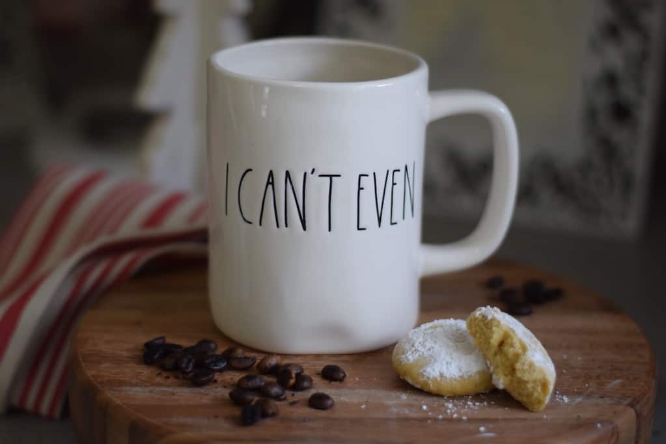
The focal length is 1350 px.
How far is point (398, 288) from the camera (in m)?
0.560
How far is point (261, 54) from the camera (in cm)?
58.9
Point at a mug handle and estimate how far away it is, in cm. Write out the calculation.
Location: (498, 185)
Opposite edges: (470, 265), (487, 94)
Span in pixels = √((487 − 470)² + (265 − 94)²) = 172 px
Real span ≈ 7.4 cm
Depth = focal length × real span / span in pixels = 1350 × 7.4 / 172 = 58.1 cm
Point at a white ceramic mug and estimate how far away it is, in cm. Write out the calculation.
Location: (330, 193)
Opposite edges: (309, 352), (351, 40)
Span in pixels = √((351 − 309)² + (352 − 40)²) = 315 px
Real span ≈ 12.7 cm
Depth = focal length × real span / span in pixels = 1350 × 12.7 / 315 = 54.4 cm
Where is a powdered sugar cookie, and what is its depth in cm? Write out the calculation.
Location: (442, 360)
Opposite edges: (397, 344), (490, 377)
Span in pixels = √((490 − 397)² + (377 − 344)²) = 99 px
Real span ≈ 3.8 cm
Depth = focal length × real span / span in pixels = 1350 × 3.8 / 99 = 51.8 cm
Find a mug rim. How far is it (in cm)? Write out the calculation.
Location: (318, 84)
Opposite edges: (208, 60), (426, 66)
Span in pixels = √((426 − 208)² + (66 − 60)²) = 218 px
Real span ≈ 8.8 cm
Depth = focal length × real span / span in pixels = 1350 × 8.8 / 218 = 54.5 cm
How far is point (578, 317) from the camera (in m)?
0.598
